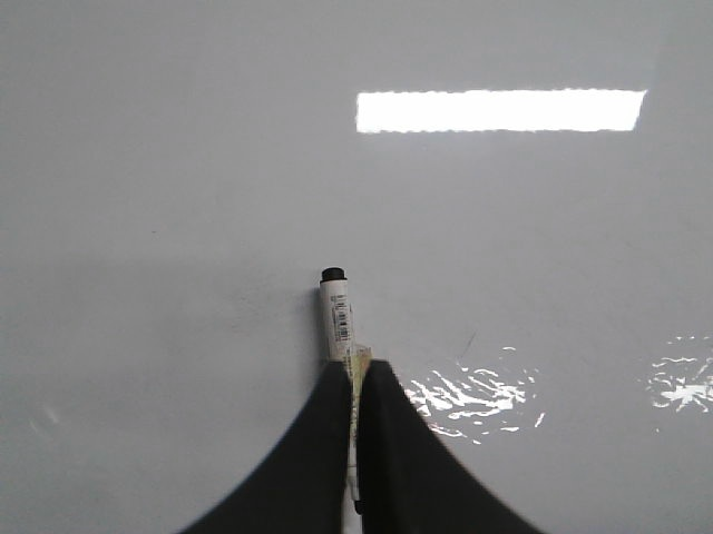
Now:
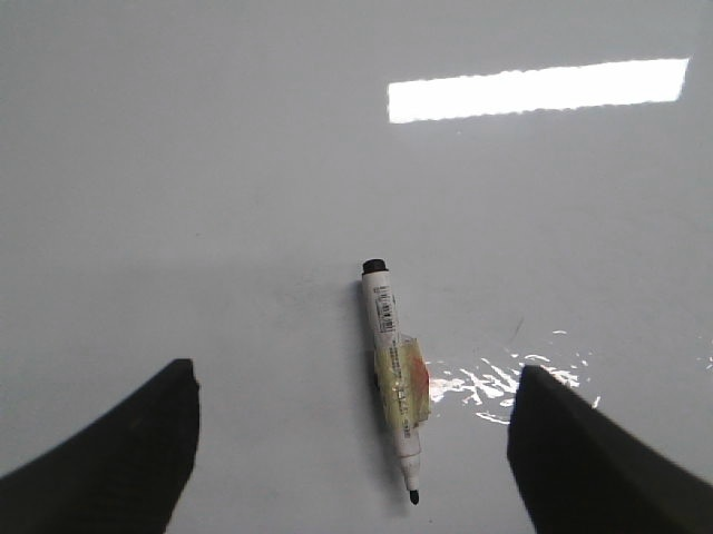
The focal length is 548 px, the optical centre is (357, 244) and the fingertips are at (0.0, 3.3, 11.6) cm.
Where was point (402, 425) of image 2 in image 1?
[351, 434]
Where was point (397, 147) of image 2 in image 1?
[364, 156]
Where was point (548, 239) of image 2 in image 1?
[503, 257]
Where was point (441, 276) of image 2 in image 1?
[399, 288]
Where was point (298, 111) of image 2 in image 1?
[266, 114]
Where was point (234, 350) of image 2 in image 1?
[183, 353]
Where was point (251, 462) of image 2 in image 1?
[195, 467]
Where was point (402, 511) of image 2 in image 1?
[347, 520]
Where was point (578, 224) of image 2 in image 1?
[532, 244]
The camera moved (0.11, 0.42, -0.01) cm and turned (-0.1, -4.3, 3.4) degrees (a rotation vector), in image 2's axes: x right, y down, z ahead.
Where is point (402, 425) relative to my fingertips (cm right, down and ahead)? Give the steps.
Match in image 1: (351, 434)
Lens distortion: small
Corrected for the turn = (351, 434) rotated by (0.1, 4.3, -3.4) degrees = (403, 432)
Parallax in y = 432 - 425 = 7 px, too small to triangulate
Depth by eye ≈ 29.8 cm
Right of the camera = (x - centre x) * depth / focal length = (402 - 357) * 29.8 / 548 = 2.4 cm
Down from the camera = (y - centre y) * depth / focal length = (425 - 244) * 29.8 / 548 = 9.8 cm
Offset = (right, down, depth) - fingertips = (2.4, 9.8, 29.8) - (0.0, 3.3, 11.6) = (2.4, 6.5, 18.2) cm
Would the fingertips close on that exact spot? no
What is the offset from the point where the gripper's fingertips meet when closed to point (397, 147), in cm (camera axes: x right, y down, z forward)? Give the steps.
Match in image 1: (364, 156)
Lens distortion: small
Corrected for the turn = (364, 156) rotated by (0.1, 4.3, -3.4) degrees = (400, 153)
Parallax in y = 153 - 147 = 6 px, too small to triangulate
Depth by eye ≈ 34.8 cm
Right of the camera = (x - centre x) * depth / focal length = (397 - 357) * 34.8 / 548 = 2.5 cm
Down from the camera = (y - centre y) * depth / focal length = (147 - 244) * 34.8 / 548 = -6.2 cm
Offset = (right, down, depth) - fingertips = (2.5, -6.2, 34.8) - (0.0, 3.3, 11.6) = (2.5, -9.5, 23.2) cm
Would the fingertips close on that exact spot? no
